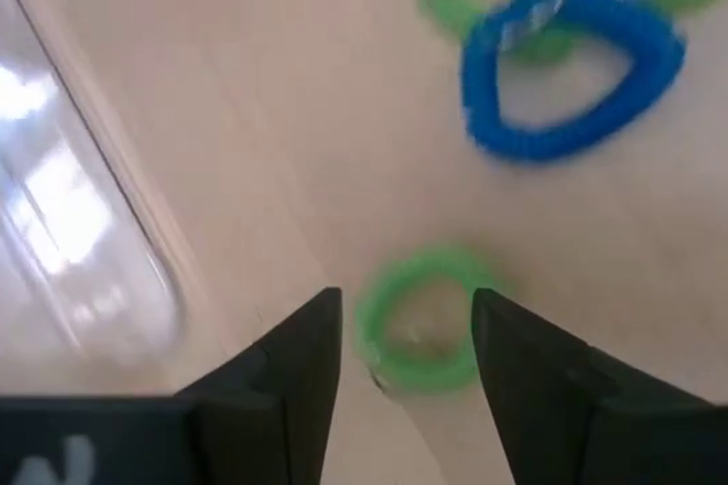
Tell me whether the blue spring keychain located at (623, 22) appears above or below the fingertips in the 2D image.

Above.

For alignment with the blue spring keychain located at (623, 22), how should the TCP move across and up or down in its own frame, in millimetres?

Right 56 millimetres, up 70 millimetres.

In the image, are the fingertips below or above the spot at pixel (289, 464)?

Above.

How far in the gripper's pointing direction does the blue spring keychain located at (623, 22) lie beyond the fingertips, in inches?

Approx. 1.1 inches.

